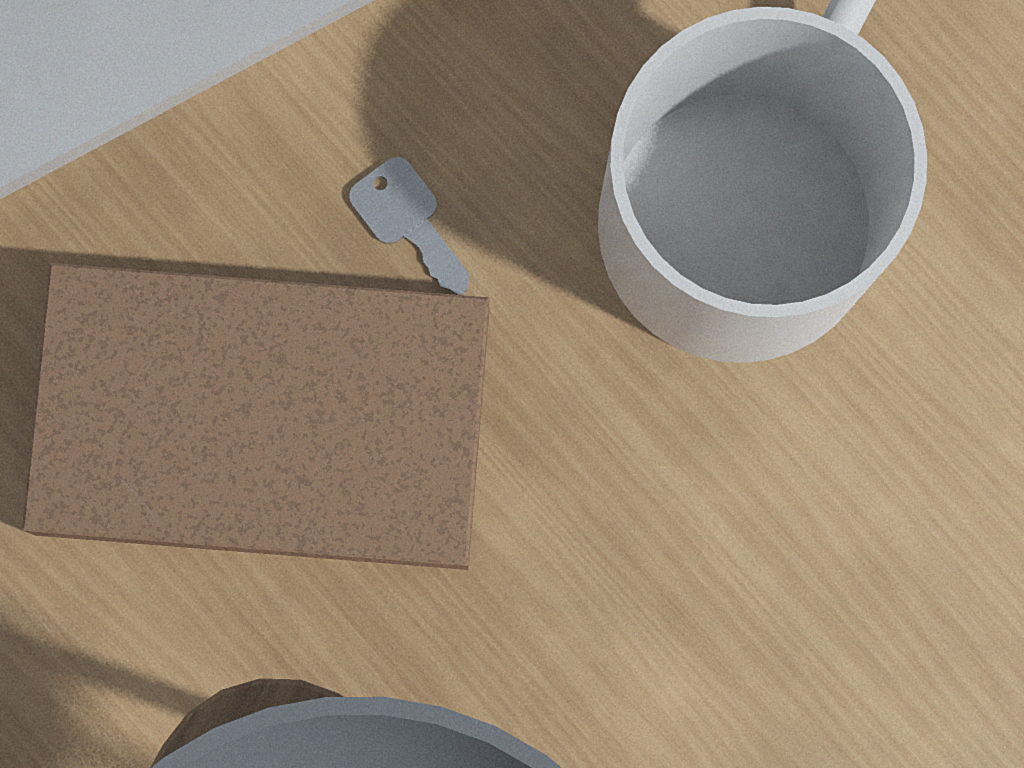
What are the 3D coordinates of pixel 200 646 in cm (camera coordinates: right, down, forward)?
(-8.3, 7.0, 66.7)

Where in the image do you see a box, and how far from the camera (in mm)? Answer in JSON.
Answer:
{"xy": [257, 416], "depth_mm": 654}

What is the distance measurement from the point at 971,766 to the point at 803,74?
0.620 feet

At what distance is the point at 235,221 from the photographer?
68.2cm

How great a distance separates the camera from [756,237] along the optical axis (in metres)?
0.678

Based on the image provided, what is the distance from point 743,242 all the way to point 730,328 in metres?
0.062

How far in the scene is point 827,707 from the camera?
66.5 centimetres

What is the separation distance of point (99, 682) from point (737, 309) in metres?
0.203

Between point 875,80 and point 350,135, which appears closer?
point 875,80

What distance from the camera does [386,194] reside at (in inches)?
26.77

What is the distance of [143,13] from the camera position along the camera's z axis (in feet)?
2.226

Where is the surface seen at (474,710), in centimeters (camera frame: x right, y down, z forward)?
(-1.0, 8.7, 66.5)

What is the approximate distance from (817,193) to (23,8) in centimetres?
22.2

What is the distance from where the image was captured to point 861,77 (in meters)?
0.622

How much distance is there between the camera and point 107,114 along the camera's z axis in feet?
2.214

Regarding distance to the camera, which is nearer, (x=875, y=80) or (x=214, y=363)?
(x=875, y=80)

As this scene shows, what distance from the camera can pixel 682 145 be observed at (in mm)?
681
